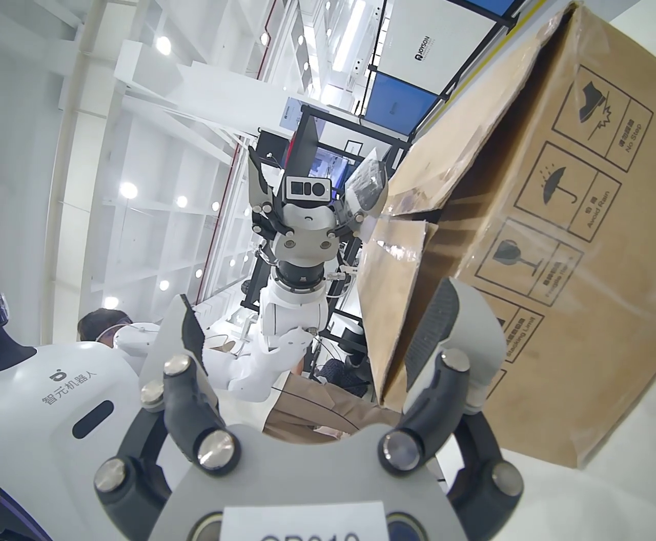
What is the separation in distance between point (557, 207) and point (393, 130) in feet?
16.653

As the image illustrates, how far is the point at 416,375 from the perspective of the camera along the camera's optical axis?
0.268ft

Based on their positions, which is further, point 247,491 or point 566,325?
point 566,325

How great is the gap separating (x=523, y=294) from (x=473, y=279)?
29mm

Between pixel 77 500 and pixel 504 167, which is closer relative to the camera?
pixel 504 167

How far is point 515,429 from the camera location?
15.7cm

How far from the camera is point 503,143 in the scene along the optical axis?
0.423 ft

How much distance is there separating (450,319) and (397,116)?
15.842ft

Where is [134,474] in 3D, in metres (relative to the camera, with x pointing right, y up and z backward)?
(-0.047, -0.050, -0.060)

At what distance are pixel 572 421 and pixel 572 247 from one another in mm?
118

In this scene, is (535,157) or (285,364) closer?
(535,157)

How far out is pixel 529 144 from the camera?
0.111 meters

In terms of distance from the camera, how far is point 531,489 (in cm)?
19.4

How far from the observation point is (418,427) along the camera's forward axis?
0.063 meters

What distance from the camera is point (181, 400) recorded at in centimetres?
6.9

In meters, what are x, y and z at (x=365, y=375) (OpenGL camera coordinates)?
(0.287, -0.674, -1.670)

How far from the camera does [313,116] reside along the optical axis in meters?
0.907

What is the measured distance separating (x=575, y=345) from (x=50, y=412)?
554mm

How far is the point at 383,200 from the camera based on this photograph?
0.755 feet

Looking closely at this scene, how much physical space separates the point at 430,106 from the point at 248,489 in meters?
4.513

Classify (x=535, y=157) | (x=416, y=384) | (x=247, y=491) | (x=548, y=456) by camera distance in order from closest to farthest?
(x=247, y=491)
(x=416, y=384)
(x=535, y=157)
(x=548, y=456)

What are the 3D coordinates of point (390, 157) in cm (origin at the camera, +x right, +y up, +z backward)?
(24.7, 42.6, -87.9)

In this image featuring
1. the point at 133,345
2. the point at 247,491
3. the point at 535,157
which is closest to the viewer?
the point at 247,491
